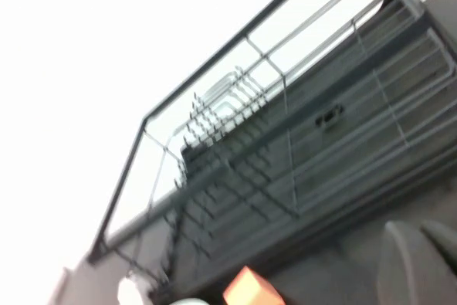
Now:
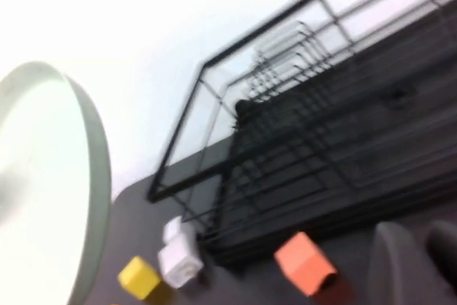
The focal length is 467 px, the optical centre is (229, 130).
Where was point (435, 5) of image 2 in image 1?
[353, 28]
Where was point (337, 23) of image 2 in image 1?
[267, 58]
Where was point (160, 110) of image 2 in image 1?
[108, 168]
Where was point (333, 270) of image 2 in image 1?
[282, 302]
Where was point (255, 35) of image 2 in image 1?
[188, 80]
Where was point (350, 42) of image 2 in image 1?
[281, 74]
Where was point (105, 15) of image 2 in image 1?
[36, 81]
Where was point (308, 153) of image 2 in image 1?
[249, 189]
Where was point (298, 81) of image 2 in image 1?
[239, 120]
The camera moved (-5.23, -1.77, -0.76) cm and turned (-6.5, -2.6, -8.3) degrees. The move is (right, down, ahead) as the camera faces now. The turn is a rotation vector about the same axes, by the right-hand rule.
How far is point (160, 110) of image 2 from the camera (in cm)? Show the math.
Match in image 1: (108, 168)
Lens distortion: small
Corrected for the turn = (108, 168) rotated by (6.5, 2.6, 8.3) degrees = (130, 99)
Shift in x = 130 - 160 = -30 px
Pixels from centre = 130 - 229 = -99 px
Depth = (focal length * move right - pixels from centre * move ahead) / shift = (467 * (-5.23) - (-99) * (-0.76)) / (-30) = (-2442.41 - 75.24) / (-30) = -2517.65 / (-30) = 83.9 cm
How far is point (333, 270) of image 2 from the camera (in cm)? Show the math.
Match in image 1: (282, 302)
Lens distortion: small
Corrected for the turn = (282, 302) rotated by (6.5, 2.6, 8.3) degrees = (280, 252)
Shift in x = 280 - 333 = -53 px
Pixels from centre = 280 - 229 = 51 px
Depth = (focal length * move right - pixels from centre * move ahead) / shift = (467 * (-5.23) - 51 * (-0.76)) / (-53) = (-2442.41 - (-38.76)) / (-53) = -2403.65 / (-53) = 45.4 cm
